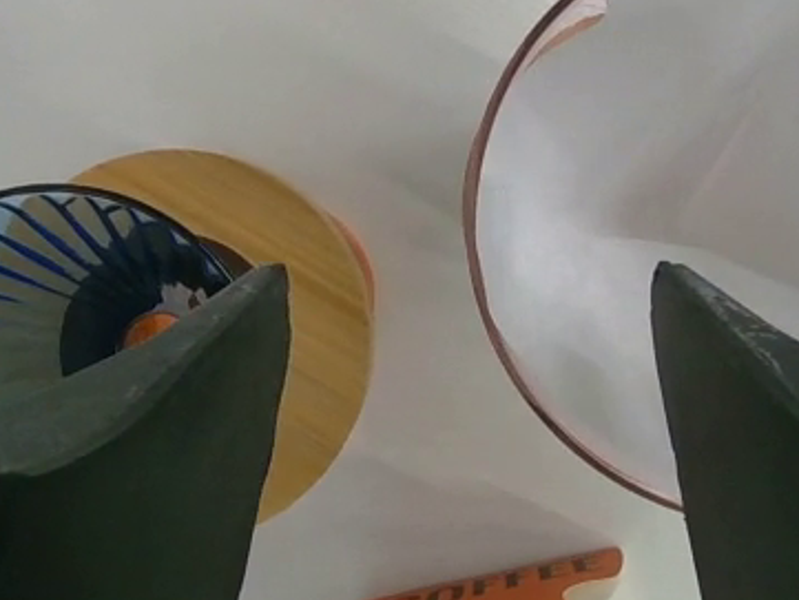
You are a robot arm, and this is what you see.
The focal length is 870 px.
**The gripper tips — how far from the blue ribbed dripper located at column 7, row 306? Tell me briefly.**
The blue ribbed dripper located at column 7, row 306 lies roughly 14.2cm from the fingertips.

